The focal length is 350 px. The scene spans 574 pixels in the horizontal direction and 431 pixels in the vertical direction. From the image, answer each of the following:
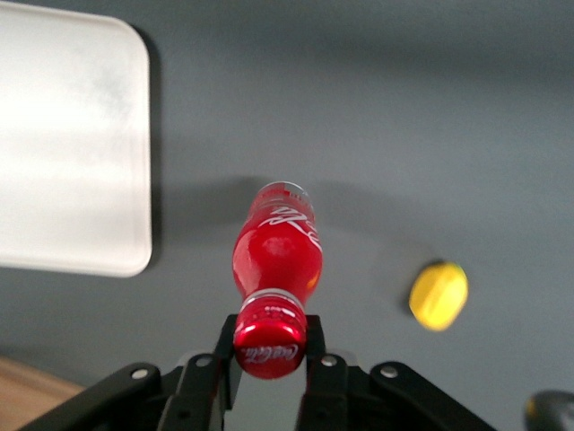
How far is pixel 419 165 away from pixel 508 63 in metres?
0.130

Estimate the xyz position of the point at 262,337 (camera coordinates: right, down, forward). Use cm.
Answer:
(-1.0, 4.3, 12.2)

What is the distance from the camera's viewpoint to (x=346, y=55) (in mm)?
336

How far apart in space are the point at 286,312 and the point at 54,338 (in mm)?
446

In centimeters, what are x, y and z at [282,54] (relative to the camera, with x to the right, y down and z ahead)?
(-0.9, -15.7, 33.4)

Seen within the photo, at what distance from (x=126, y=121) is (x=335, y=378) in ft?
1.109

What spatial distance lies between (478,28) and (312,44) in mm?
162

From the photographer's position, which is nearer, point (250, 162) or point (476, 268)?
point (250, 162)

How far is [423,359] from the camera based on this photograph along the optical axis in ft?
1.545

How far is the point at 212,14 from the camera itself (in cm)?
32.0

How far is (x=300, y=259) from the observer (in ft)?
0.561

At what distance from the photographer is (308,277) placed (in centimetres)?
17.1

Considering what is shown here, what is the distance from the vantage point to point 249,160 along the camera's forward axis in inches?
14.48

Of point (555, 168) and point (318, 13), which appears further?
point (555, 168)

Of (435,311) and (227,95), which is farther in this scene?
(435,311)

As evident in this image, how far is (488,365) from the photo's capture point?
1.571 feet

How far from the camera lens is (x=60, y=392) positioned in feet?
1.458

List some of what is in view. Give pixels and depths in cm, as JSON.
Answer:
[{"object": "coke bottle", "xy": [277, 251], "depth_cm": 17.0}]
